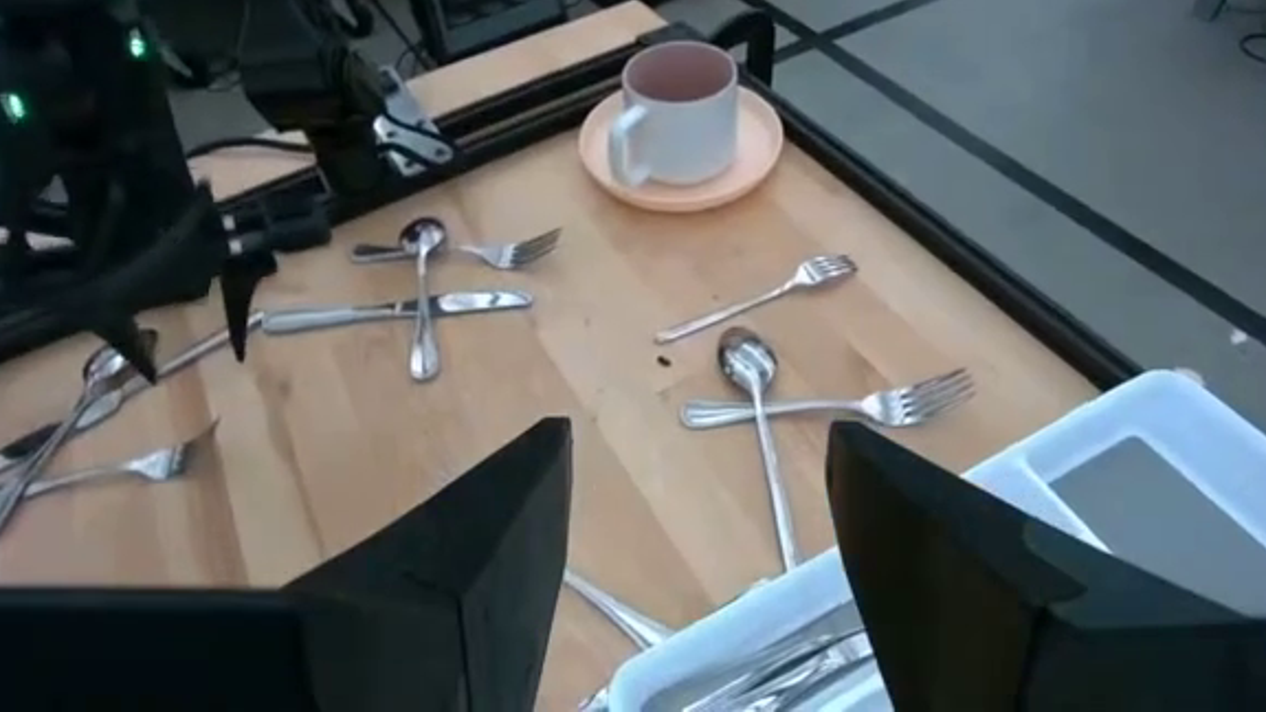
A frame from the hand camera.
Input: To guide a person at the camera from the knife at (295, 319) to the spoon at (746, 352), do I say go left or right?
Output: right
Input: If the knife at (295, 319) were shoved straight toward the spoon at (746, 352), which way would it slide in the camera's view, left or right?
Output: right
